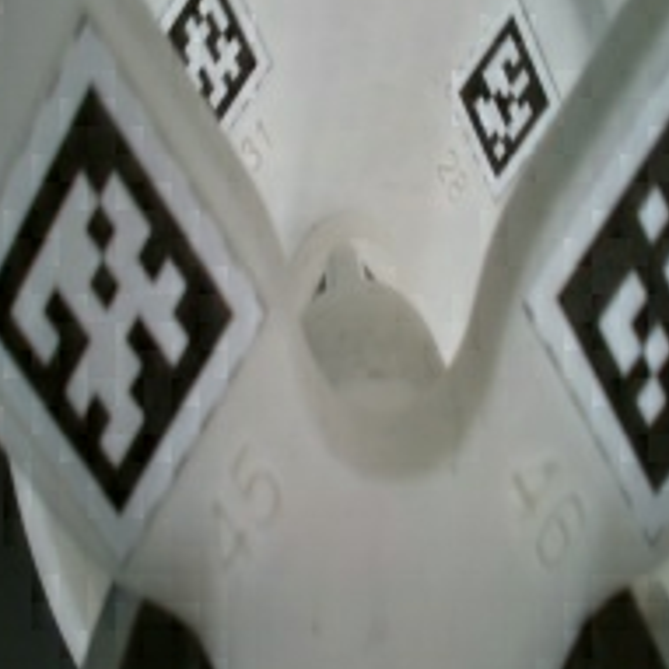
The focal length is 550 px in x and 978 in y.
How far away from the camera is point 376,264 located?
17.2cm

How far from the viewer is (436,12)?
0.535 feet

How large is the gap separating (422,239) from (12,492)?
0.14 metres

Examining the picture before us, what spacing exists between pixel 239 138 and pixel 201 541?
0.12 metres

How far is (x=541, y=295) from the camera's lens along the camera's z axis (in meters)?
0.05

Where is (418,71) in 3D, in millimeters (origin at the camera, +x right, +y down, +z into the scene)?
(25, -45, 165)

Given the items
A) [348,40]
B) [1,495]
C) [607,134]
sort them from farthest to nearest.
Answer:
[1,495] > [348,40] > [607,134]

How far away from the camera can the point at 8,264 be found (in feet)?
0.17

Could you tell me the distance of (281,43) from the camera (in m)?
0.16

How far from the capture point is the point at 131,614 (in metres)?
0.06

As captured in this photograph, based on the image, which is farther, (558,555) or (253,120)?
(253,120)

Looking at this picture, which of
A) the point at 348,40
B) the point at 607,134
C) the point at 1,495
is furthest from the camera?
the point at 1,495

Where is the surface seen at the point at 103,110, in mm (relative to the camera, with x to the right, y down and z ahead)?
(-21, -11, 50)

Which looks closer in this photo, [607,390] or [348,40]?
[607,390]

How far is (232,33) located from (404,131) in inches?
2.11

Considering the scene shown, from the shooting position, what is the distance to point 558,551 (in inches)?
2.38

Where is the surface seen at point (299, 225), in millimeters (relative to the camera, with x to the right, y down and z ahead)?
(-11, -19, 171)

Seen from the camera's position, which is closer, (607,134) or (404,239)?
(607,134)

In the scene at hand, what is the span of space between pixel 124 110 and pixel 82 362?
15 mm

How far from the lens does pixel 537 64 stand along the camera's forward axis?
16.6cm

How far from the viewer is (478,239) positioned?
17.4 centimetres

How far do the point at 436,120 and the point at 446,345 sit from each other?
40mm
